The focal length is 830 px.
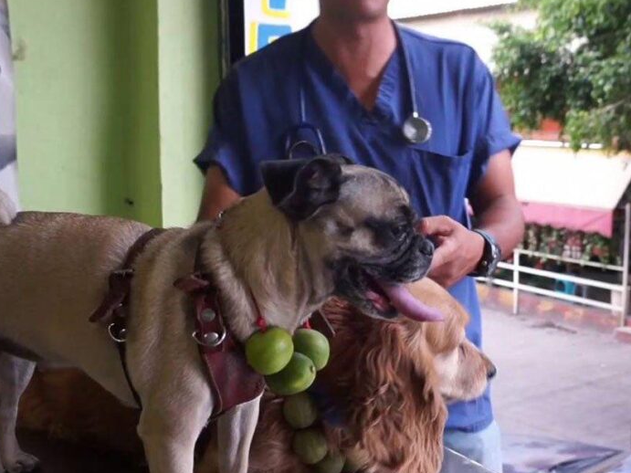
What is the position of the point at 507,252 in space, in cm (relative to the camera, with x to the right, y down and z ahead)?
(28, 2, 120)

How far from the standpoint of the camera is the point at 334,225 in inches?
27.3

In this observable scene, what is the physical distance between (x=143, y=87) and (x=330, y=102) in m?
1.11

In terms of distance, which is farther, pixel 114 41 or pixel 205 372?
pixel 114 41

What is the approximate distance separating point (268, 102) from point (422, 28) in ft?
1.51

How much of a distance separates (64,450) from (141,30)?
51.0 inches

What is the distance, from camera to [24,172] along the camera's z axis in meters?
2.05

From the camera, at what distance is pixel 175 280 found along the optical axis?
739 millimetres

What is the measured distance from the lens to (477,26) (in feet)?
5.51

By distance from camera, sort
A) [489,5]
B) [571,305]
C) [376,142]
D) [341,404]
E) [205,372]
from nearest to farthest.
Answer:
[205,372] < [341,404] < [376,142] < [489,5] < [571,305]

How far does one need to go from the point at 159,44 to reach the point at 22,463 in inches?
50.4

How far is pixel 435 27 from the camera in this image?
162 centimetres

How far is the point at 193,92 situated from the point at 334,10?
3.52 feet

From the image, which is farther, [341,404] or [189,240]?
[341,404]

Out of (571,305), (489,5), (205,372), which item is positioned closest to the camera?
(205,372)

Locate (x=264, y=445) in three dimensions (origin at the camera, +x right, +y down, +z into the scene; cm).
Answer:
(-6, 23, 93)

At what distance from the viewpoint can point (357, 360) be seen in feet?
3.06

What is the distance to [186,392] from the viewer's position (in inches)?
28.1

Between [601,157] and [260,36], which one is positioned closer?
[601,157]

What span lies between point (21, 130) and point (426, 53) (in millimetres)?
1213

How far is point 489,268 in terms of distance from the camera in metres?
1.03

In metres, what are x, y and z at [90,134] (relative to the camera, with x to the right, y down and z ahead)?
(-0.57, -0.26, 2.14)

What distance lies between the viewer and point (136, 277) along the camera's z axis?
2.56 feet
